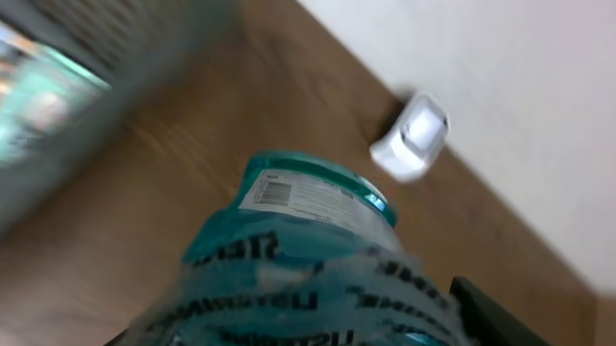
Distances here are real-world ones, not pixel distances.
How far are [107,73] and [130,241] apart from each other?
194mm

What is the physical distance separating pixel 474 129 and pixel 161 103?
1.741 feet

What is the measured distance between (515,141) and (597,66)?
189 mm

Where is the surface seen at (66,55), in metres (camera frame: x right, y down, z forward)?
(-0.257, -0.125, 0.378)

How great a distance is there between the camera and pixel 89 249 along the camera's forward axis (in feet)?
1.26

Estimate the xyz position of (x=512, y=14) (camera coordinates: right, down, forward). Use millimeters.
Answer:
(270, -210, 448)

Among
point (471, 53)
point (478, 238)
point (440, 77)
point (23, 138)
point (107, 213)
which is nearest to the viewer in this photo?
point (23, 138)

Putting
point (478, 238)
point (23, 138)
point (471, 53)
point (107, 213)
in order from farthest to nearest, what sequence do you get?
point (478, 238)
point (471, 53)
point (107, 213)
point (23, 138)

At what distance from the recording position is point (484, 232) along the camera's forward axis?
0.71m

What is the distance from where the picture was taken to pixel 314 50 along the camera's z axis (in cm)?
57.4

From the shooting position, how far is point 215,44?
19.38 inches

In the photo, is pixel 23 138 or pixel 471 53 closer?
pixel 23 138

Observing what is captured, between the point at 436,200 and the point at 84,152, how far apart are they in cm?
56.4

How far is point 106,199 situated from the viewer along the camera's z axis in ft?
1.31

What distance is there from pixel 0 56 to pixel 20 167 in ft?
0.36

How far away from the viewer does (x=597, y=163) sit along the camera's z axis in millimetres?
572

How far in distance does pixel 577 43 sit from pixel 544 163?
25.7cm

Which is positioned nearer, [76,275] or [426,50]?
[76,275]

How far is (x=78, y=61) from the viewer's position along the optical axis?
0.39 metres

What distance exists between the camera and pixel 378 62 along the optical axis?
0.61 m

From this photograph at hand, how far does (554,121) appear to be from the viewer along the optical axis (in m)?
0.55

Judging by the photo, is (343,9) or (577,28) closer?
(577,28)

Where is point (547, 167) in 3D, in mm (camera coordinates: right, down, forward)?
(449, -10, 630)
